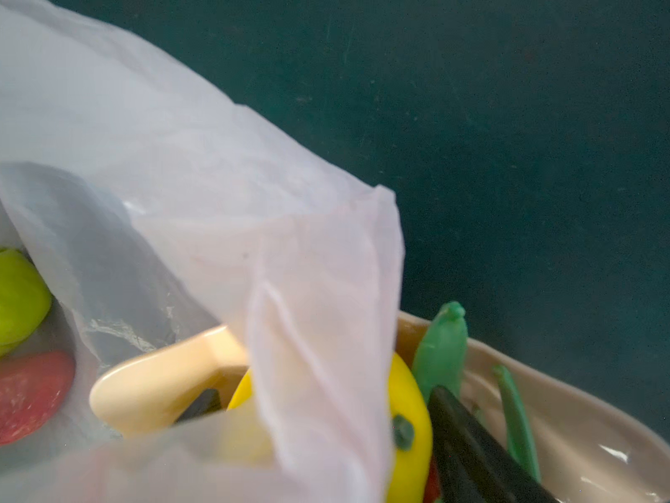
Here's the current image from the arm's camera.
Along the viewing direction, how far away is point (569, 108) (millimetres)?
128 millimetres

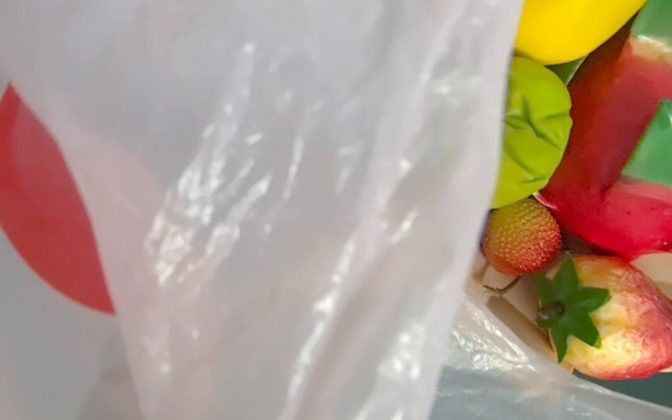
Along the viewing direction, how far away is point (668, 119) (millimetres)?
293 millimetres

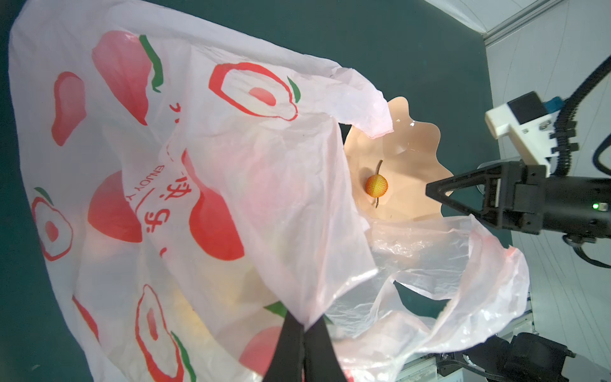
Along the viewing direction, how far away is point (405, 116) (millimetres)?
372 millimetres

